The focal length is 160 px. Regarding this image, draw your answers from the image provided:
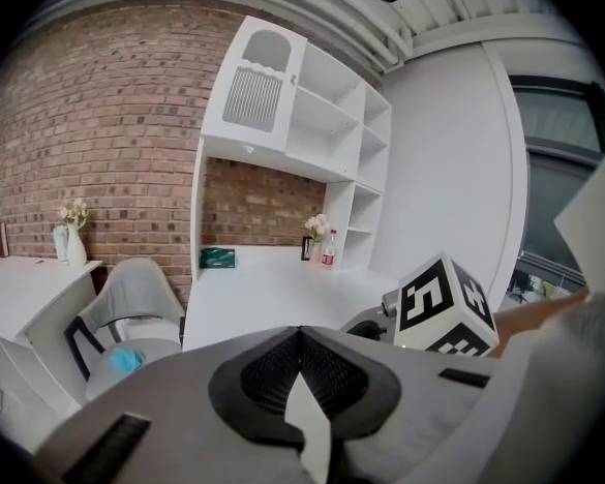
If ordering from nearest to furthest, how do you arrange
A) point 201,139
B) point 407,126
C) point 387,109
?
point 201,139 < point 387,109 < point 407,126

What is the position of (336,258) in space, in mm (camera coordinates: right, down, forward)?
(200, 94, 900)

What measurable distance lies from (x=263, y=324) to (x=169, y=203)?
75.3cm

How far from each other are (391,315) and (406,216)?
1196mm

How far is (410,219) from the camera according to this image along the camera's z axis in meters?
1.073

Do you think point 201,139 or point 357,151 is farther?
point 357,151

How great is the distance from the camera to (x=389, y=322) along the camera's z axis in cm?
16.7

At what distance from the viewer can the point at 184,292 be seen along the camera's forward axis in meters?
0.768

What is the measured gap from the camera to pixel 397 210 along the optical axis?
1.154 meters

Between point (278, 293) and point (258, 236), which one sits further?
point (258, 236)

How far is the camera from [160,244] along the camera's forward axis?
0.656 metres

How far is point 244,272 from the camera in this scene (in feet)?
2.242

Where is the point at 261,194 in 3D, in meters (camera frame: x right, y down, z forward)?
(-0.240, -0.276, 0.877)

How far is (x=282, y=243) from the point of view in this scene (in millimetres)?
1028

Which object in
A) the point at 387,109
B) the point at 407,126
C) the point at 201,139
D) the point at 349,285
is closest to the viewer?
the point at 201,139

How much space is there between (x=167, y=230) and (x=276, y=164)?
0.664m

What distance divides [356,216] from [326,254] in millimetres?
448

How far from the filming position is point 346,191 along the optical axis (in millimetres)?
845

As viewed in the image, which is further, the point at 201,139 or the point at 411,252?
the point at 411,252

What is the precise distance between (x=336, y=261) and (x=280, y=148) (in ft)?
2.143

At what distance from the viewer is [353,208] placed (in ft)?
3.769

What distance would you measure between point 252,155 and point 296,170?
0.835 feet

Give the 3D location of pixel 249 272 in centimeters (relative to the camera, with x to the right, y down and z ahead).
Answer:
(-24.5, 14.2, 69.9)
